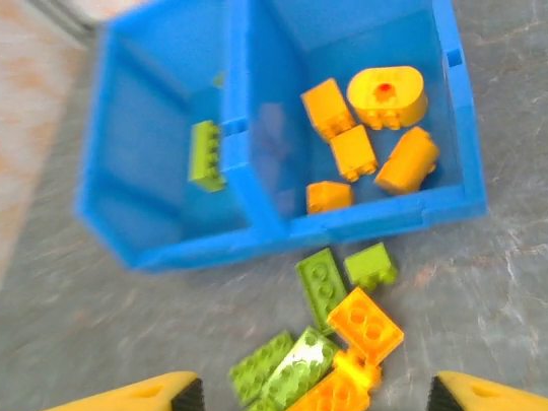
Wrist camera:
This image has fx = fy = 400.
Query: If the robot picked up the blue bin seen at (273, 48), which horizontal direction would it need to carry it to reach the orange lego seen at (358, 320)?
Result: Right
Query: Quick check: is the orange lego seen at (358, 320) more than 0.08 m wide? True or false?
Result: False
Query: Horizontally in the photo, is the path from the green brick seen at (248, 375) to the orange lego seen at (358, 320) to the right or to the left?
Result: Right
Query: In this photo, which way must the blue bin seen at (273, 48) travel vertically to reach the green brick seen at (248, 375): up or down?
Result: Down
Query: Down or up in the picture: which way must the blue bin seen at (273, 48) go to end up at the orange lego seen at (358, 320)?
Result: Down
